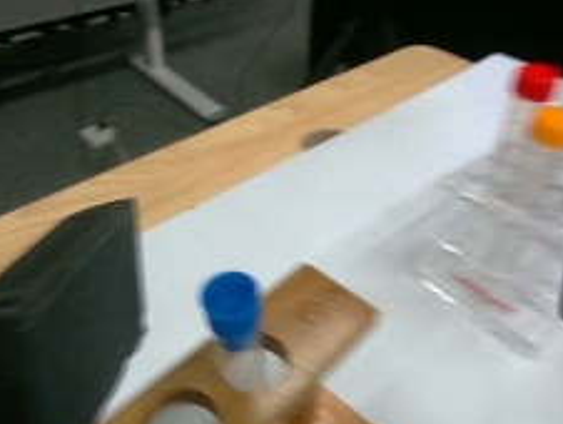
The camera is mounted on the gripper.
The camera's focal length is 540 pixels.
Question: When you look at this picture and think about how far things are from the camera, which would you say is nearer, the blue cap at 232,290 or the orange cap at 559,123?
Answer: the blue cap

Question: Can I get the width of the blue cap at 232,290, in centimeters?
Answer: 1.4 centimeters

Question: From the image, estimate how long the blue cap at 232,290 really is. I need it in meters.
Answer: 0.021 meters

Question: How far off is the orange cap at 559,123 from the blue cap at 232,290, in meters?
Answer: 0.165 meters

